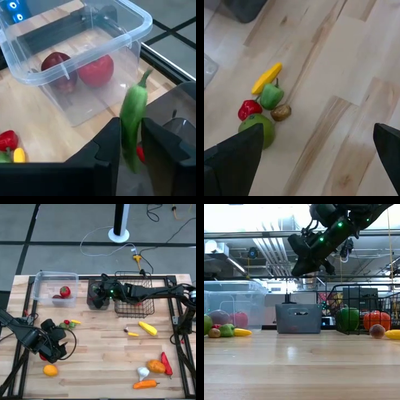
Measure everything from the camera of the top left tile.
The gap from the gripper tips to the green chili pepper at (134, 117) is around 6 millimetres.
